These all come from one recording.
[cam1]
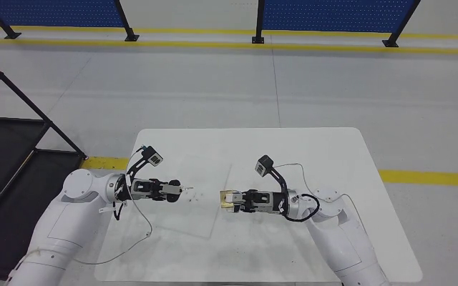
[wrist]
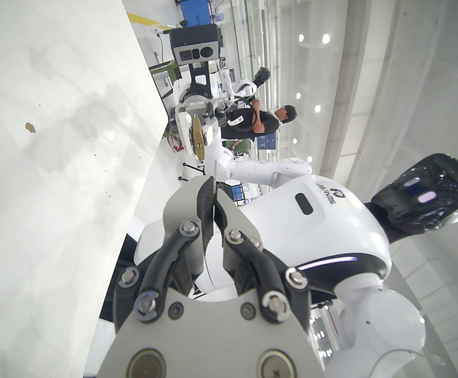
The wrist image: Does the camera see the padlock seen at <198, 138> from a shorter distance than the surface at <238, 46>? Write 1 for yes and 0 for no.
1
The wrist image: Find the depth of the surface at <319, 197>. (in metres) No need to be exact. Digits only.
0.4
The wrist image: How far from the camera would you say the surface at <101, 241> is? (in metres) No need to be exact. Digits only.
0.3
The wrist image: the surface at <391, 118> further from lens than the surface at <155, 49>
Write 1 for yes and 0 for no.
1
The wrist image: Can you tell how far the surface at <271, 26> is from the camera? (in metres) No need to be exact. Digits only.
4.1
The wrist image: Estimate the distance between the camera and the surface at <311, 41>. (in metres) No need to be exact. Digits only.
3.8
